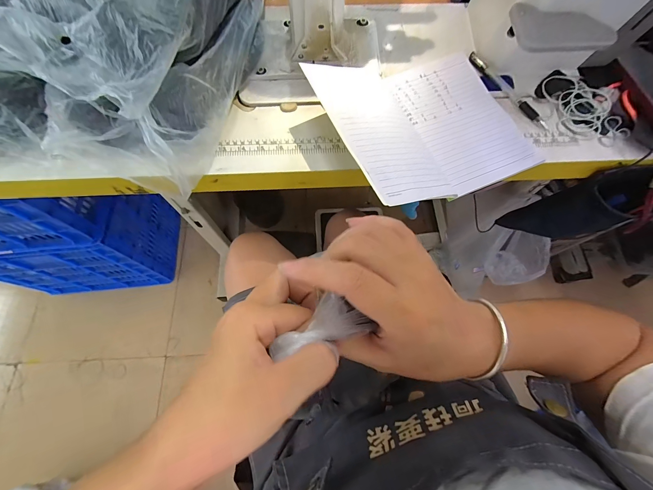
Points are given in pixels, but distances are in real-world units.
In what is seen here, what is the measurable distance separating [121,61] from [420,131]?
0.355 m

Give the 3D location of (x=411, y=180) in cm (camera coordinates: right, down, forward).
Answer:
(9.5, -7.2, 31.8)

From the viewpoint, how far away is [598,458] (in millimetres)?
169

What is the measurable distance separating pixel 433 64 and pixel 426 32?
0.195 feet

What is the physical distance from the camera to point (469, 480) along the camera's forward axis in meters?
0.194

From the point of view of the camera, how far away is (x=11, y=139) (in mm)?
329

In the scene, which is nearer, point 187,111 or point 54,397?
point 187,111

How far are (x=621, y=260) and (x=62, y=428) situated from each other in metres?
1.898

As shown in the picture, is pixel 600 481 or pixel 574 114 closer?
pixel 600 481

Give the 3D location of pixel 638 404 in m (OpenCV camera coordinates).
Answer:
(0.225, 0.115, 0.205)

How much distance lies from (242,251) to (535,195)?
64.0 centimetres

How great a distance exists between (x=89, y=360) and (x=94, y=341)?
0.204ft

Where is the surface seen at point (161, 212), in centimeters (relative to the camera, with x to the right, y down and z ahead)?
(-60.5, -11.9, 104.4)

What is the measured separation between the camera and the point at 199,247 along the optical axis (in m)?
1.155

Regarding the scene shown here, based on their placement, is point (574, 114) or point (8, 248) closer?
point (574, 114)

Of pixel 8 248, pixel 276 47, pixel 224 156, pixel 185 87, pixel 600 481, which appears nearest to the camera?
pixel 600 481

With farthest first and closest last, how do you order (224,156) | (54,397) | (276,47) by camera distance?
(54,397) > (276,47) > (224,156)

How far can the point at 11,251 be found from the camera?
2.303 ft

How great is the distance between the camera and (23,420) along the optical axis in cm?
88.5

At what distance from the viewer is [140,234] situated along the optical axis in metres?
0.903

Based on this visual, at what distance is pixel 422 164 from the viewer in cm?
34.8

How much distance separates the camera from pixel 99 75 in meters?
0.315

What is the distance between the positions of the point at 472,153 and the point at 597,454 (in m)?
0.322
